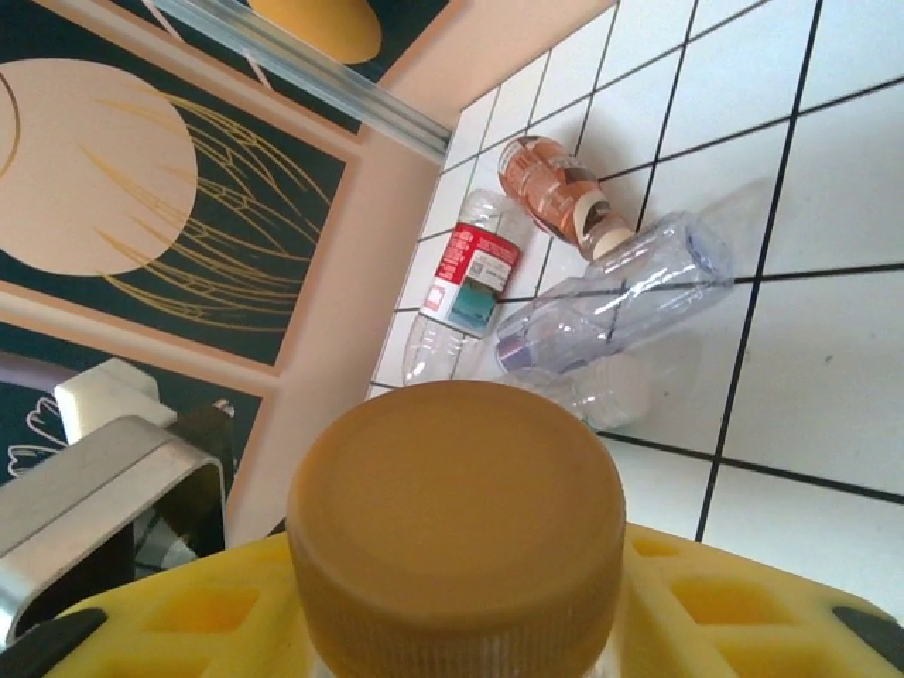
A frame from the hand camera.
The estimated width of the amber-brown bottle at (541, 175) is 2.1 in.
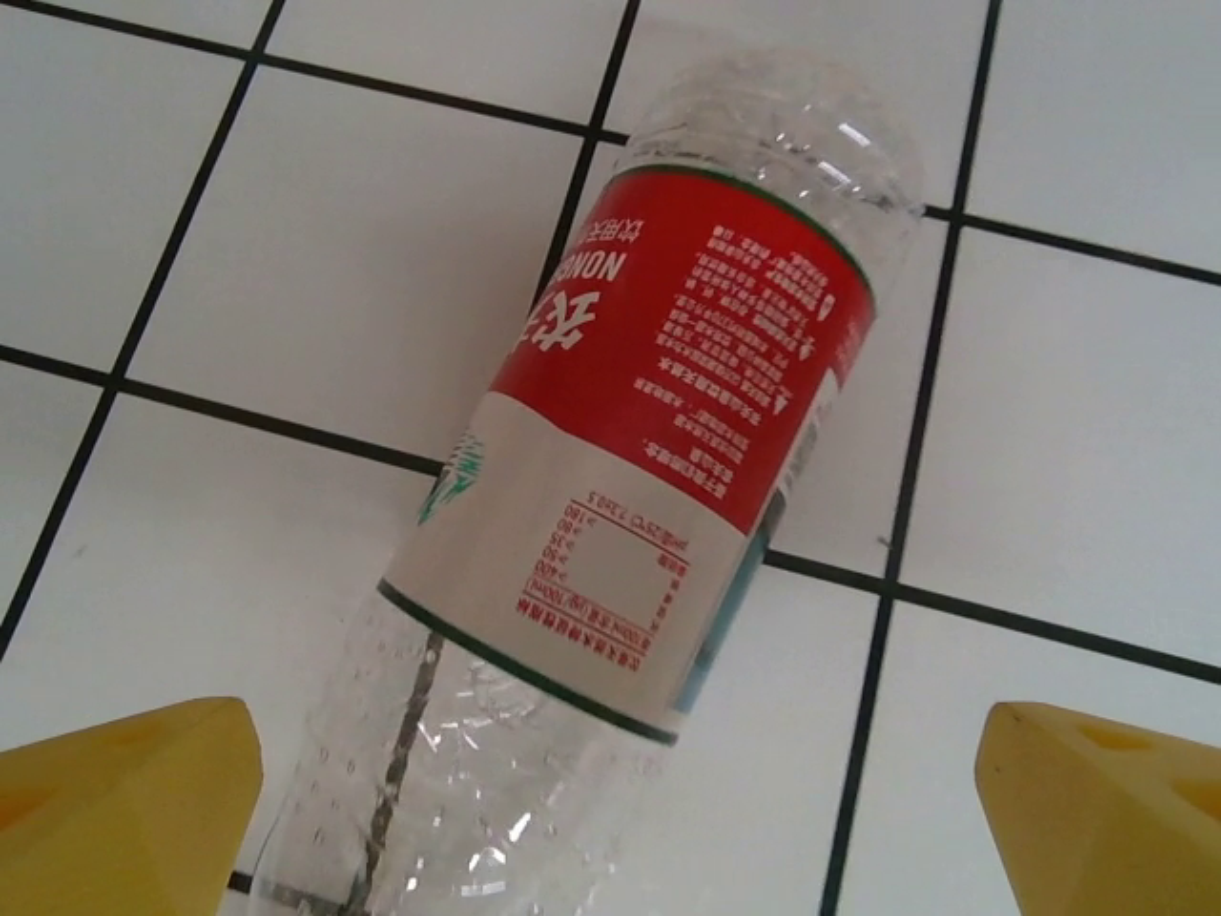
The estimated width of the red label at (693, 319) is 2.1 in.
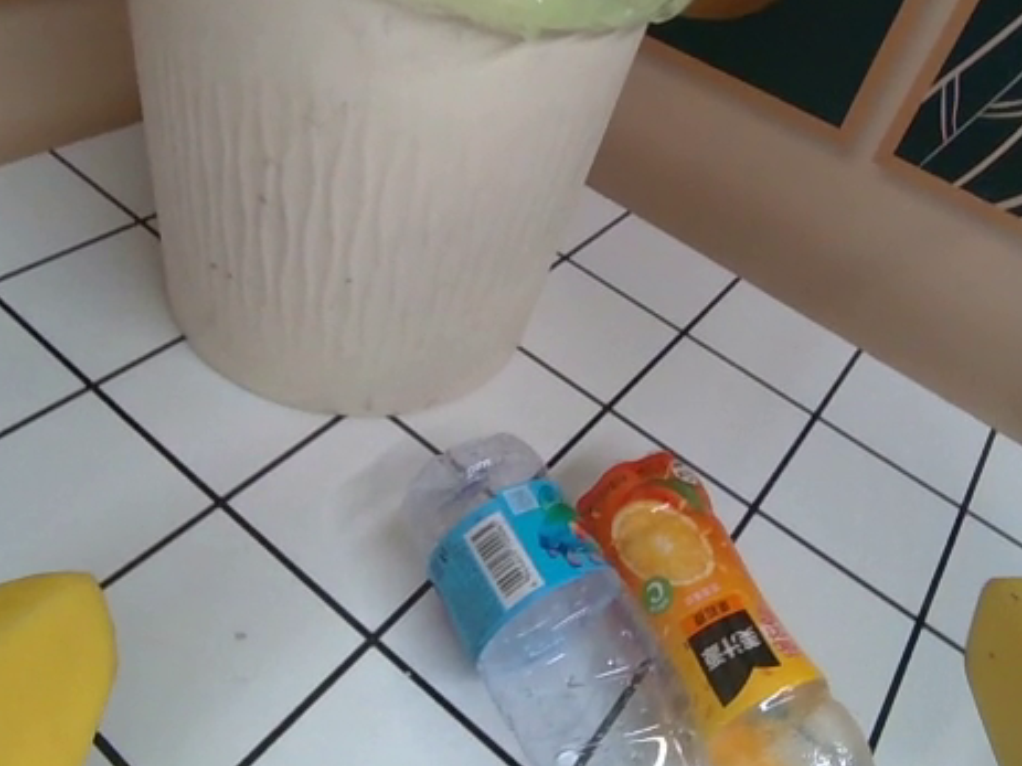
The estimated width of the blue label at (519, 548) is 1.8 in.
